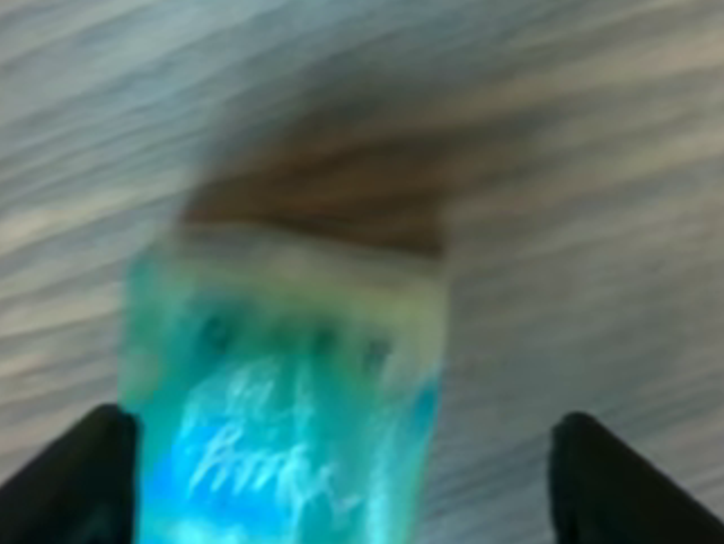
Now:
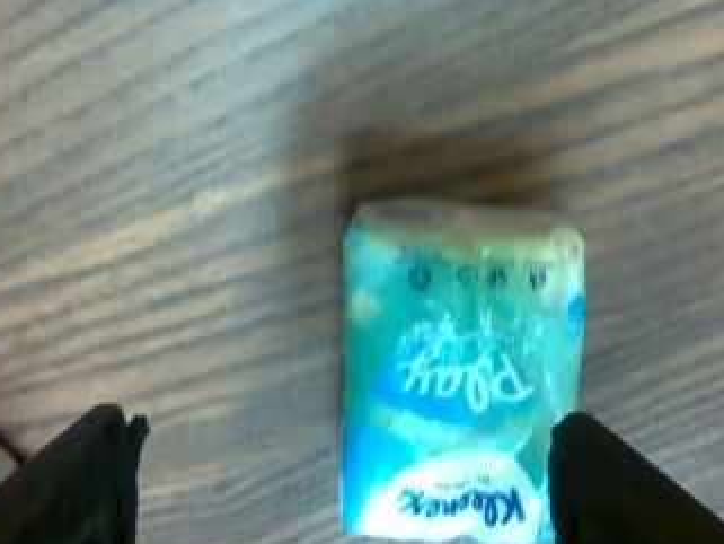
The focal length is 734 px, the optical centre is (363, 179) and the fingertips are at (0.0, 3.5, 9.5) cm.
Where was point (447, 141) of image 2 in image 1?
[344, 158]
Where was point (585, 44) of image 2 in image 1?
[527, 44]
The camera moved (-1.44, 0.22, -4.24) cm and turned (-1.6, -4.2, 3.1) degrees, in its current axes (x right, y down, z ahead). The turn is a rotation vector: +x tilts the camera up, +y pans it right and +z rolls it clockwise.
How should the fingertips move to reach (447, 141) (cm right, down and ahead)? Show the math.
In image 1: (344, 158)
Lens distortion: small
With the camera's turn undone = (344, 158) rotated by (1.6, 4.2, -3.1) degrees = (396, 137)
Parallax in x = 396 − 447 = -51 px
Pixels from centre = 396 − 363 = 33 px
Depth = (focal length × move right − pixels from centre × move ahead) ÷ parallax = (734 × (-1.44) − 33 × (-4.24)) ÷ (-51) = (-1056.96 − (-139.92)) ÷ (-51) = -917.04 ÷ (-51) = 18.0 cm
Right of the camera = (x − centre x) × depth ÷ focal length = (447 − 363) × 18.0 ÷ 734 = 2.1 cm
Down from the camera = (y − centre y) × depth ÷ focal length = (141 − 179) × 18.0 ÷ 734 = -0.9 cm
Offset = (right, down, depth) − fingertips = (2.1, -0.9, 18.0) − (0.0, 3.5, 9.5) = (2.1, -4.4, 8.5) cm
Is that point where the fingertips would close? no
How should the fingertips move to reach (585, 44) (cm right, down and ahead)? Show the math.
In image 1: (527, 44)
Lens distortion: small
With the camera's turn undone = (527, 44) rotated by (1.6, 4.2, -3.1) degrees = (577, 10)
Parallax in y = 10 − 44 = -34 px
Pixels from centre = 10 − 179 = -169 px
Depth = (focal length × move down − pixels from centre × move ahead) ÷ parallax = (734 × 0.22 − (-169) × (-4.24)) ÷ (-34) = (161.48 − 716.56) ÷ (-34) = -555.08 ÷ (-34) = 16.3 cm
Right of the camera = (x − centre x) × depth ÷ focal length = (585 − 363) × 16.3 ÷ 734 = 4.9 cm
Down from the camera = (y − centre y) × depth ÷ focal length = (44 − 179) × 16.3 ÷ 734 = -3.0 cm
Offset = (right, down, depth) − fingertips = (4.9, -3.0, 16.3) − (0.0, 3.5, 9.5) = (4.9, -6.5, 6.8) cm
Is that point where the fingertips would close? no
